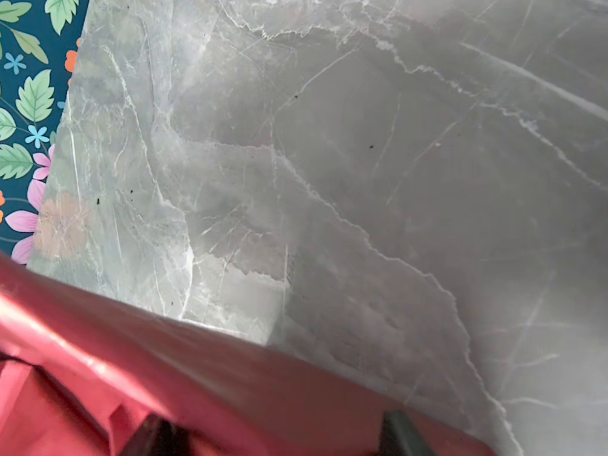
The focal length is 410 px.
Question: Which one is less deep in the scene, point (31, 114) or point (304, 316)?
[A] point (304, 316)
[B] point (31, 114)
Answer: A

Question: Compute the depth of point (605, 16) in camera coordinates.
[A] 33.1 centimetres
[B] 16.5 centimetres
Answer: B

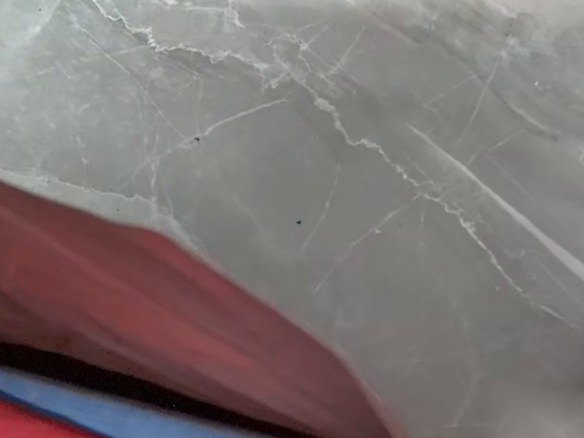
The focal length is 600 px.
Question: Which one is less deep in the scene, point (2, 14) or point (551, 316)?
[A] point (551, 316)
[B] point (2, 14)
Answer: A

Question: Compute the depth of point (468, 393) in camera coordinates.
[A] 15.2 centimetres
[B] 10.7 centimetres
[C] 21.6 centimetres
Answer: C

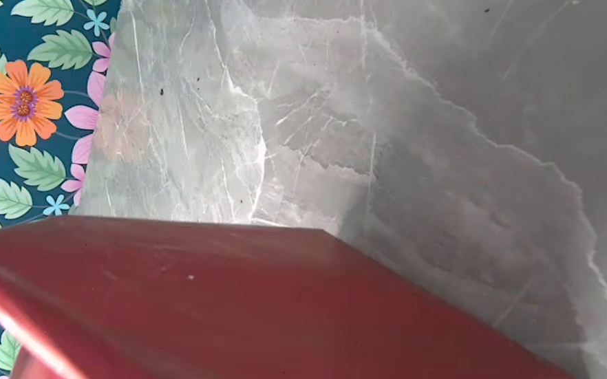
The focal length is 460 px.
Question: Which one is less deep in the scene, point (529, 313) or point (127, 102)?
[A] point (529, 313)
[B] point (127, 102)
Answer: A

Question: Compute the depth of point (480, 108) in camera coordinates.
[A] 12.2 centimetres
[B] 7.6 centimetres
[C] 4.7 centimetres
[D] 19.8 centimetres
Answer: D

